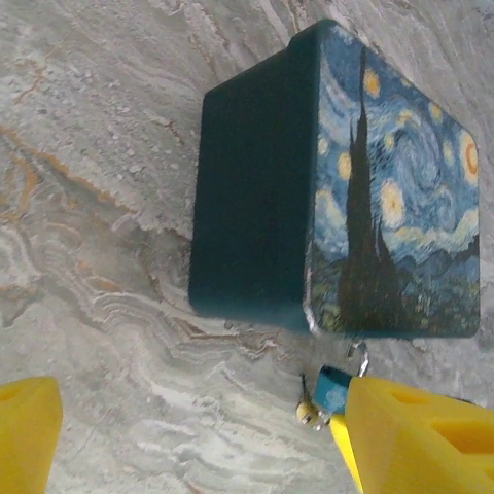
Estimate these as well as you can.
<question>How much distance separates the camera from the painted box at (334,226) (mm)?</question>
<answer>149</answer>
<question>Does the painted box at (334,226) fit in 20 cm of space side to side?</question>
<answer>yes</answer>
